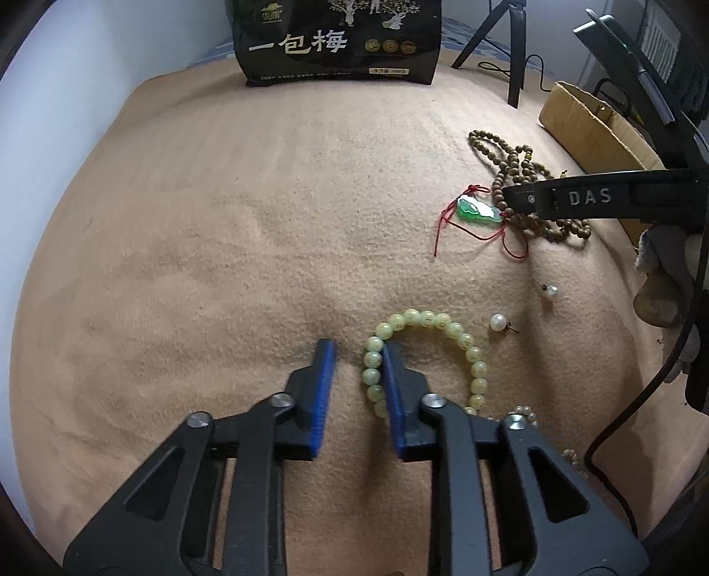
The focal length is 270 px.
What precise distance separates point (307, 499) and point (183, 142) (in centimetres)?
28.7

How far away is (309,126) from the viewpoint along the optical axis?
0.656 ft

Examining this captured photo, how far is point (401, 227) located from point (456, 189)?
5.4cm

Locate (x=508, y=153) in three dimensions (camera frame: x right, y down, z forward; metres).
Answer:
(0.128, -0.106, 0.186)

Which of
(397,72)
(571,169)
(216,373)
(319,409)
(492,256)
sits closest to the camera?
(319,409)

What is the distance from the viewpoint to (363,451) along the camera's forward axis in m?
0.099

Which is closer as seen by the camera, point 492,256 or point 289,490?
point 289,490

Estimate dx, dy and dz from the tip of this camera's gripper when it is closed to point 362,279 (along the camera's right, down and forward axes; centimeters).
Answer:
(0.4, -3.5, 0.4)

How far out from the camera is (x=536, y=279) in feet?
0.444

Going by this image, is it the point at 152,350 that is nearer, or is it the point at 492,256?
the point at 152,350

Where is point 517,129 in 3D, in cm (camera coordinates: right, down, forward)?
(17.2, -16.0, 22.0)

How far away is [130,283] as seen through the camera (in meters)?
0.130

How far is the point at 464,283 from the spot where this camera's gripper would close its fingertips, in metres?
0.065

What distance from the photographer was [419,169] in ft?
0.573

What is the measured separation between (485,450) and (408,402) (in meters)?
0.030

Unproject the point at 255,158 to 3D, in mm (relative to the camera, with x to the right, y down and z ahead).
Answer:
(-75, -90, 179)

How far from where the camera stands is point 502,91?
278 mm

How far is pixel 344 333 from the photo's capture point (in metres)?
0.123

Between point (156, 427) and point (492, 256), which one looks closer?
point (156, 427)

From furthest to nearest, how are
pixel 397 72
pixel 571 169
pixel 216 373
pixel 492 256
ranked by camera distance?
pixel 397 72
pixel 571 169
pixel 492 256
pixel 216 373

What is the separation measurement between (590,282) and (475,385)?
0.118 metres

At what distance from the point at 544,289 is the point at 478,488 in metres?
0.127

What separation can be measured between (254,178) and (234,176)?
1.7 cm

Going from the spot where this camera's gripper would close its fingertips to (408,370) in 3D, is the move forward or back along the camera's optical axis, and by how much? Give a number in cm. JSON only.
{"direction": "back", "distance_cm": 3.5}

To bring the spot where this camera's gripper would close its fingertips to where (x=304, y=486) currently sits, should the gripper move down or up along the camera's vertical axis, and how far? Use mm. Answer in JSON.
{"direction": "down", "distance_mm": 54}

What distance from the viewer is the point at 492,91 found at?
0.273 metres

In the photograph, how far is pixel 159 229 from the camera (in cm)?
14.8
